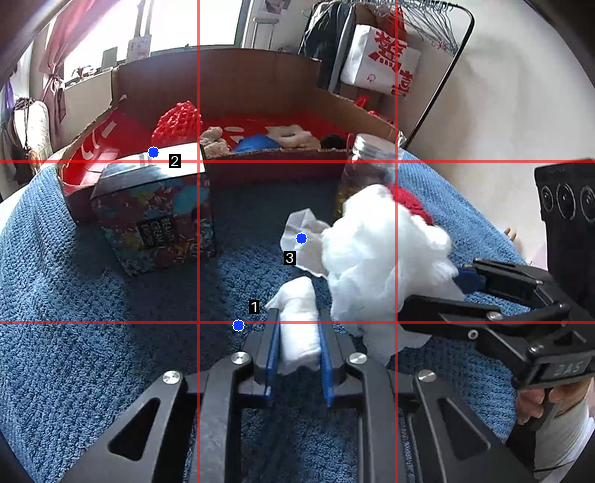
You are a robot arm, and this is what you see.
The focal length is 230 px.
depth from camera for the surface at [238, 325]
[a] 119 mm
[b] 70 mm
[a]

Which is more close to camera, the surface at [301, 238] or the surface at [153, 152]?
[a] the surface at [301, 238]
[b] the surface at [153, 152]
[b]

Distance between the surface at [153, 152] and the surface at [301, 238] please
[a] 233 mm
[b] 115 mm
[b]

